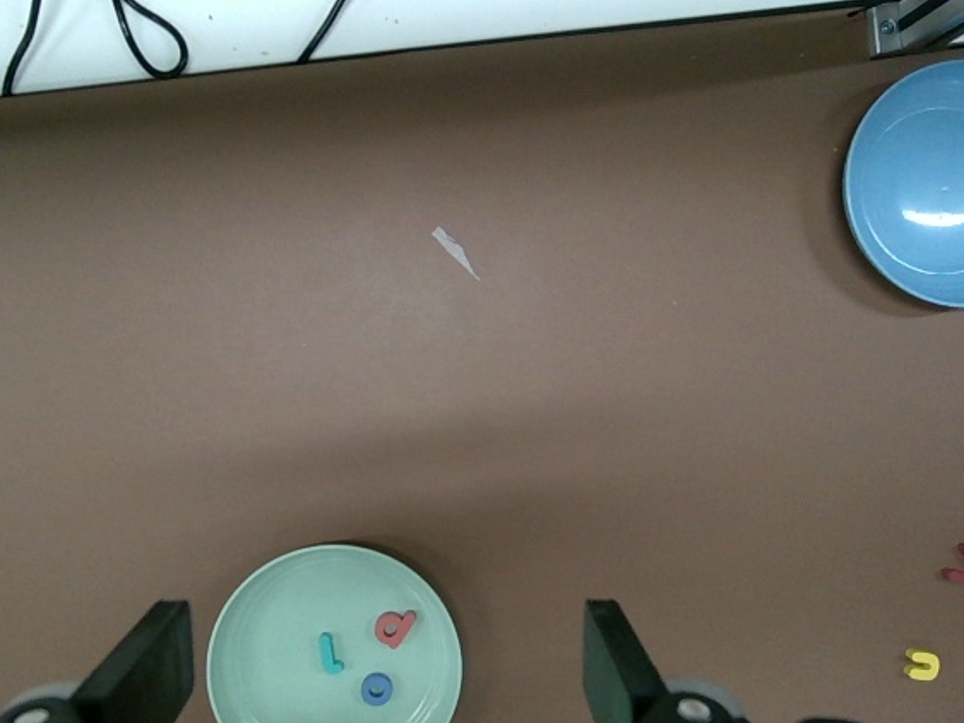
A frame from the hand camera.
Left or right of the claw is the green plate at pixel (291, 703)? Reply in plain English.

With the gripper as reference, the green plate sits to the left.

The white scrap closer than 230 millimetres to the fingertips? (Y/N)

N

How far does the TCP still need to travel forward to reach the level of the green plate? Reply in plain English.

The fingertips would draw even with the green plate after a forward move of 345 millimetres.

